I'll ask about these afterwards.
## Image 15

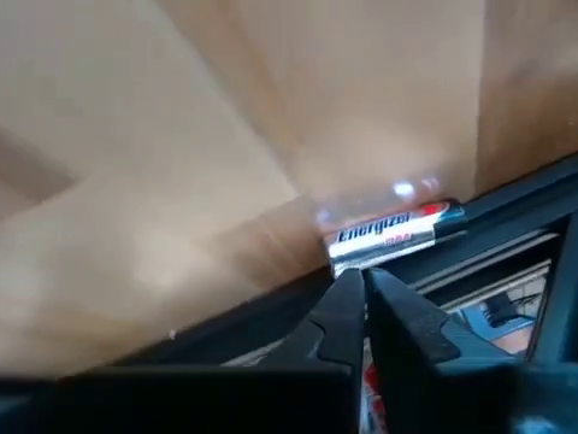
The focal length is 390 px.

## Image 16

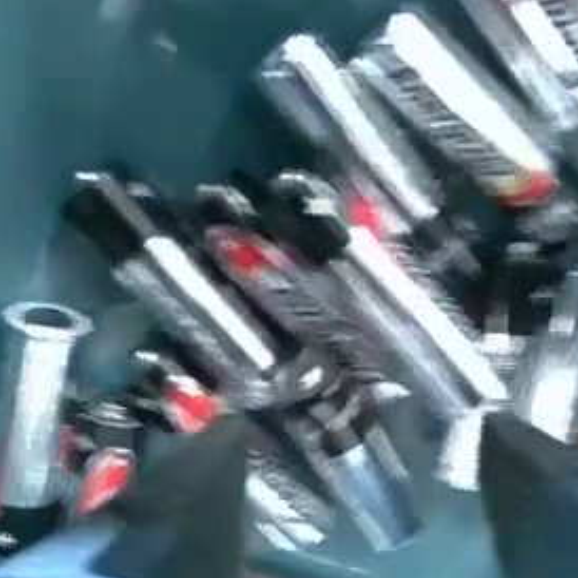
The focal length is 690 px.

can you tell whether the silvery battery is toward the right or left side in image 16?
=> right
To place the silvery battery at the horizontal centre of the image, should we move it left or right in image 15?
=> left
